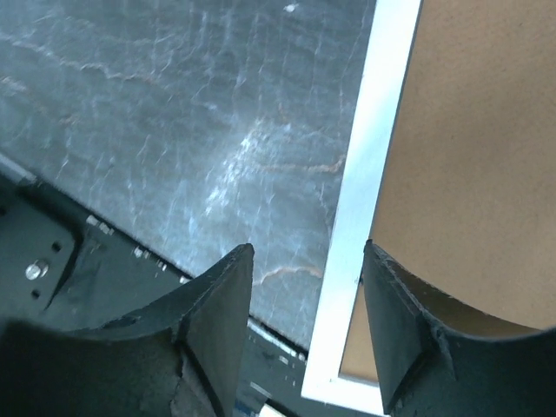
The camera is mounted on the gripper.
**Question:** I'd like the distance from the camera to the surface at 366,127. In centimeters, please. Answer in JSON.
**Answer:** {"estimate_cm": 18.7}

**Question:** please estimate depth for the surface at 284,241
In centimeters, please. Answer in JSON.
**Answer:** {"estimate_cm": 21.8}

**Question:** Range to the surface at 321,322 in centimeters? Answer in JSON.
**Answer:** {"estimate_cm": 21.9}

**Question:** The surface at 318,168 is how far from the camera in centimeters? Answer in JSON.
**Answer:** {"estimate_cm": 20.3}

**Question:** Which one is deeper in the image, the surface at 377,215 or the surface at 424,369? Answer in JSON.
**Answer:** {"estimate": "surface at 377,215"}

